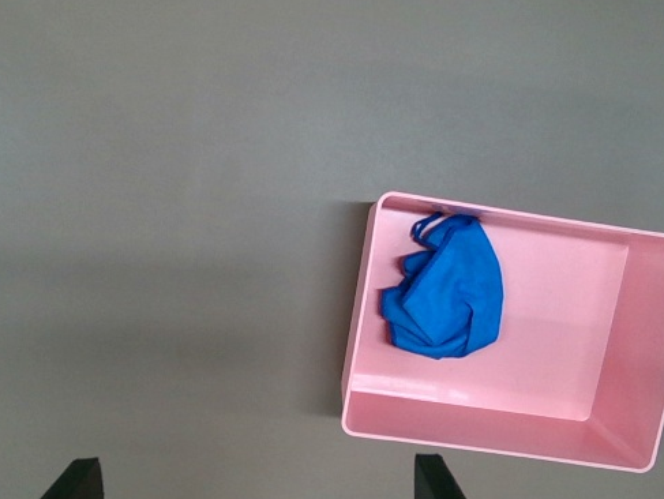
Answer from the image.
As the crow flies, the surface at (595,67) to the surface at (157,135) is 489 mm.
The Euclidean distance from the surface at (41,29) to the surface at (282,23) measures 262 mm.
The surface at (165,284) has a depth from the camera of 591 mm.
Between the surface at (269,115) and the surface at (165,284), the distance is 223 mm.
The surface at (311,142) sits 591 mm from the camera.
The photo places the surface at (282,23) at a depth of 577 mm.
From the lens, the surface at (41,29) is about 557 mm away.
